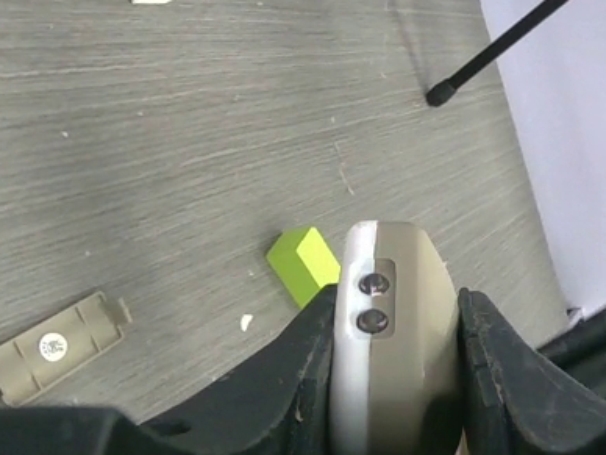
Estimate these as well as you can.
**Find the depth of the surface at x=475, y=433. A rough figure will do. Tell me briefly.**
The camera is 9 centimetres from the surface at x=475, y=433.

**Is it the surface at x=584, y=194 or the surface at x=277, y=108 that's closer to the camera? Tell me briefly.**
The surface at x=277, y=108 is closer to the camera.

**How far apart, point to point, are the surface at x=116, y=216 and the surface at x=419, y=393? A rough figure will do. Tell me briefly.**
approx 25 centimetres

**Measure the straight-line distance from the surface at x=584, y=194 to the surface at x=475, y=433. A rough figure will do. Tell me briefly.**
Approximately 76 centimetres.

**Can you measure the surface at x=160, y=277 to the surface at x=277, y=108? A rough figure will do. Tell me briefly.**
Looks like 15 centimetres.

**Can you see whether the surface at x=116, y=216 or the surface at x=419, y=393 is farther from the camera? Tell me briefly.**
The farther one is the surface at x=116, y=216.

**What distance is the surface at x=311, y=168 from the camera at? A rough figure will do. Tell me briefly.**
It's 45 centimetres away.

